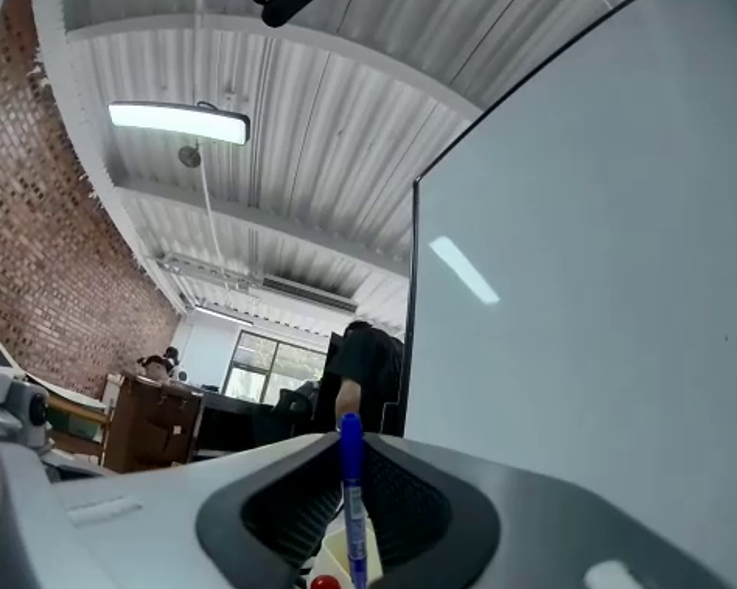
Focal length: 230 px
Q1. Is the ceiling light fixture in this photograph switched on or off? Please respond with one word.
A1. On

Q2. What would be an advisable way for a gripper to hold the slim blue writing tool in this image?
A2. Gently, around the middle of its barrel.

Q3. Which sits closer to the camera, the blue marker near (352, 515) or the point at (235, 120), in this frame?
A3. Of the blue marker near (352, 515) and the point at (235, 120), nearest the camera position is the blue marker near (352, 515).

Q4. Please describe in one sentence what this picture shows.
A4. The picture shows a wide-angle view of a room with a brick wall and a corrugated ceiling, in which a blue marker stands between dark gripper jaws beside a large whiteboard, with a person in dark clothing behind.

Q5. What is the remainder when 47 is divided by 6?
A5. The remainder is 5.

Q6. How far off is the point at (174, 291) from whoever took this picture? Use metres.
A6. From the viewpoint of this photo, the point at (174, 291) is 3.53 meters away.

